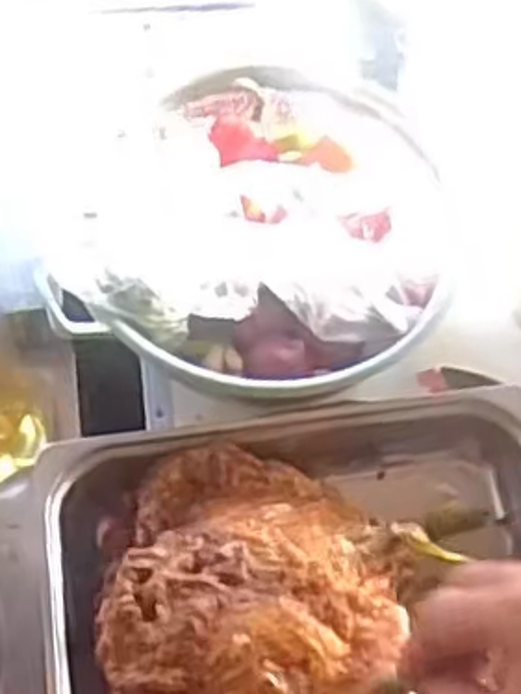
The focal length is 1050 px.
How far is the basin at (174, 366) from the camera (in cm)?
74.7
